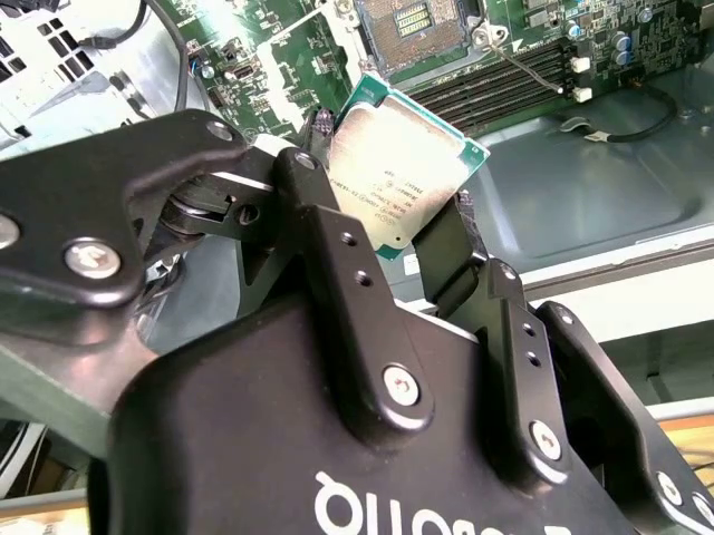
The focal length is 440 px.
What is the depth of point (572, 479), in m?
0.081
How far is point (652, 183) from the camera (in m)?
0.232
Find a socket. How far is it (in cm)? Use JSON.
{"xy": [413, 20], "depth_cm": 26.4}
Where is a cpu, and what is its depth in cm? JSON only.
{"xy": [402, 180], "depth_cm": 14.5}
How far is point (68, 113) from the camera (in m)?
0.226
